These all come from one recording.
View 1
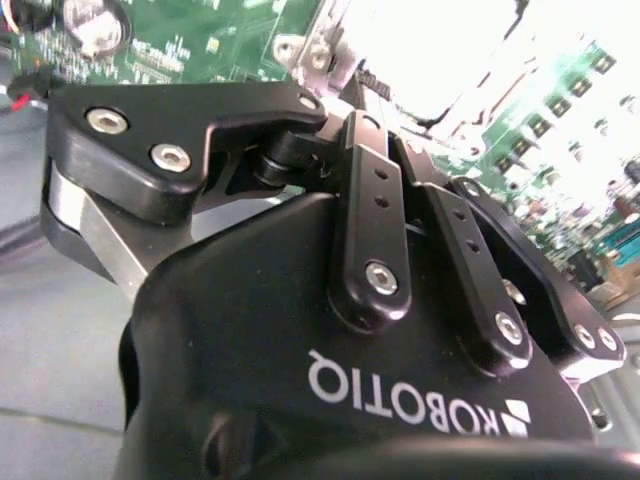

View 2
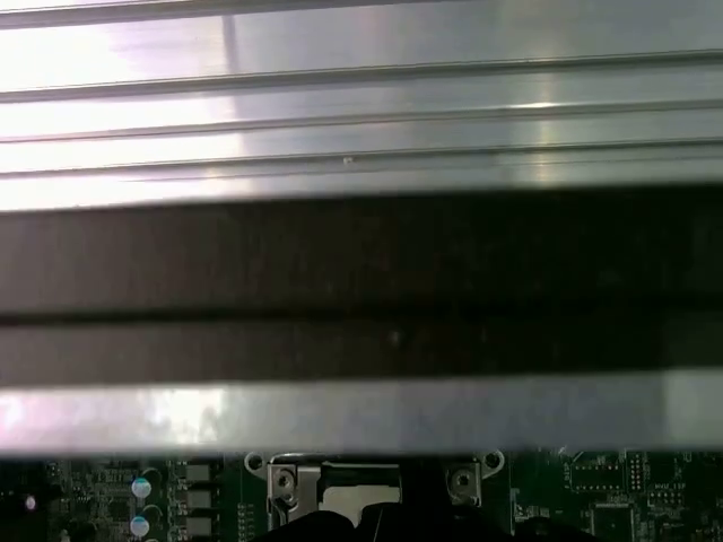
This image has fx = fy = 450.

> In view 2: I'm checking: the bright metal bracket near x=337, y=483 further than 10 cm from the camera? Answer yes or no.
yes
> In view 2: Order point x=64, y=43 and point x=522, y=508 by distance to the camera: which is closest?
point x=522, y=508
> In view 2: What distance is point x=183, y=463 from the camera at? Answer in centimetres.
18.3 cm
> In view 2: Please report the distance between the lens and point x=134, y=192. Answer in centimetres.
21.4 cm
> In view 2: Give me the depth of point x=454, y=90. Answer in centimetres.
20.7 cm
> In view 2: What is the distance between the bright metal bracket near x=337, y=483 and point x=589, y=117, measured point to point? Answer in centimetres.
19.4 cm
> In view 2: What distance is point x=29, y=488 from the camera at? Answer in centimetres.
18.6 cm
